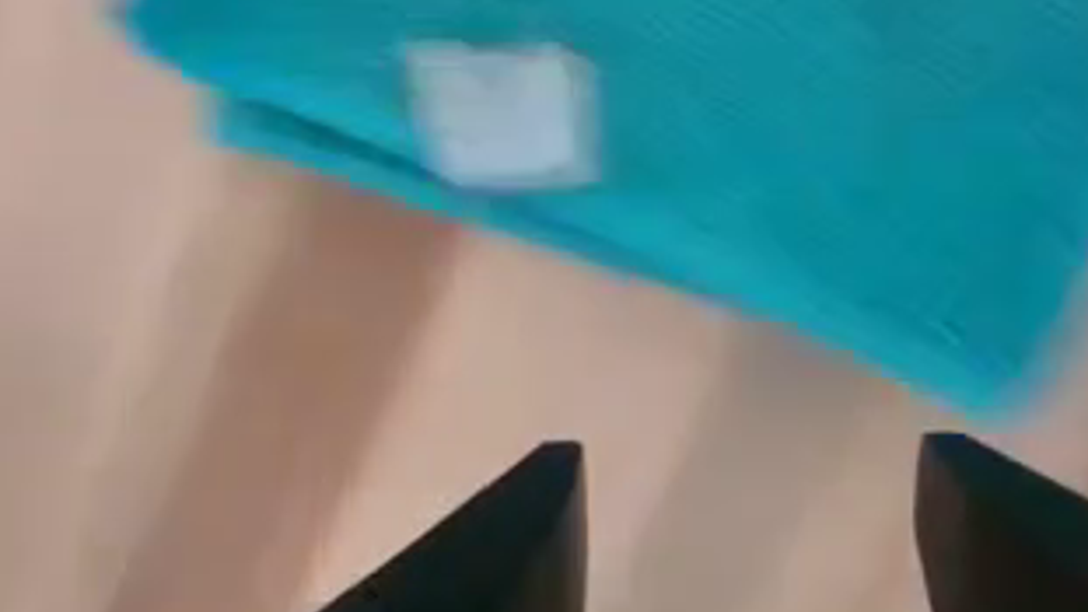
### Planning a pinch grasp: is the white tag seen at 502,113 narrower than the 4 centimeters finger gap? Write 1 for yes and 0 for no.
1

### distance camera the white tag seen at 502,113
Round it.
0.17 meters

